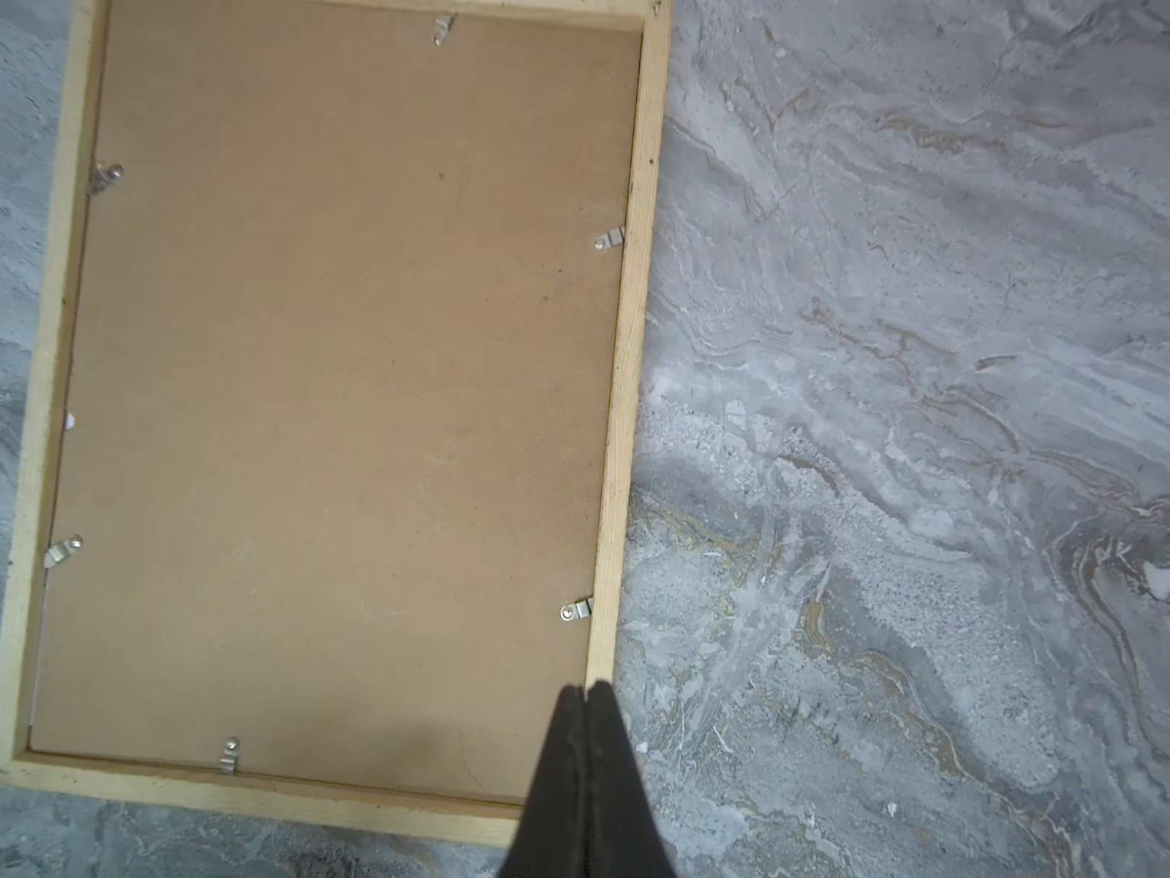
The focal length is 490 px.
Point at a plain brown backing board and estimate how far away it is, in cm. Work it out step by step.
Position in the image: (332, 477)
Edge pixels: (73, 364), (605, 421)
Size in pixels = sqrt((605 - 73)**2 + (421 - 364)**2) = 535 px
True size ~ 31.4 cm
Distance from the camera = focal length * true size / size in pixels = 490 * 31.4 / 535 = 28.8 cm
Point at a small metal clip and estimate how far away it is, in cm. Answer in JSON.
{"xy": [58, 553], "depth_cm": 28.2}
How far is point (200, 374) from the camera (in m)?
0.287
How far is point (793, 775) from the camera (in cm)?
27.7
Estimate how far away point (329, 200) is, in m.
0.287
